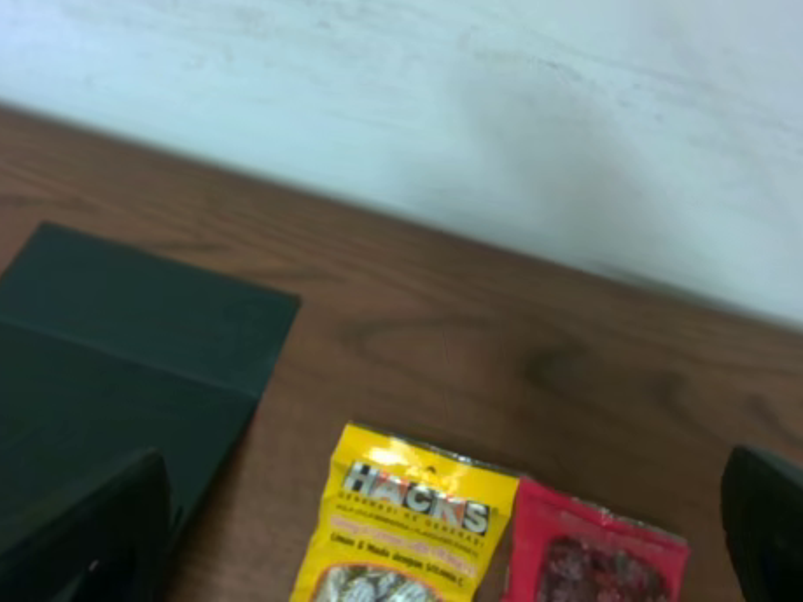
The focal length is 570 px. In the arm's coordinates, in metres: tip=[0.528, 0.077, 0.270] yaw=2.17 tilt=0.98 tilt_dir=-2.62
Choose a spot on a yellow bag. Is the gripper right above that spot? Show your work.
Yellow bag: at (417, 506)
Where the gripper would land: (384, 590)
Gap right in the picture ≈ 0.016 m
Gap up in the picture ≈ 0.043 m
Picture right, in the arm's axes = (cos(yaw), sin(yaw)) = (cos(2.17), sin(2.17)) = (-0.564, 0.826)
Picture up, in the arm's axes = (-sin(yaw), cos(yaw)) = (-0.826, -0.564)
Move = gap right · picture right + gap up · picture up = 0.016 · (-0.564, 0.826) + 0.043 · (-0.826, -0.564) = (-0.045, -0.011) m
Goal = tip + move = (0.528, 0.077) + (-0.045, -0.011) = (0.483, 0.066) m
Length of the move = √((-0.045)² + (-0.011)²) = 0.046 m
Lined up (within 0.02 m)? 0.046 ≥ 0.02, so no
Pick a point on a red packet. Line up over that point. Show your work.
Red packet: at (592, 557)
Where the gripper would land: (384, 590)
Gap right in the picture ≈ 0.118 m
Gap up in the picture ≈ 0.017 m
Picture right, in the arm's axes = (cos(yaw), sin(yaw)) = (cos(2.17), sin(2.17)) = (-0.564, 0.826)
Picture up, in the arm's axes = (-sin(yaw), cos(yaw)) = (-0.826, -0.564)
Move = gap right · picture right + gap up · picture up = 0.118 · (-0.564, 0.826) + 0.017 · (-0.826, -0.564) = (-0.081, 0.088) m
Goal = tip + move = (0.528, 0.077) + (-0.081, 0.088) = (0.447, 0.165) m
Length of the move = √((-0.081)² + 0.088²) = 0.120 m
Lined up to begin with (within 0.02 m)? 0.120 ≥ 0.02, so no
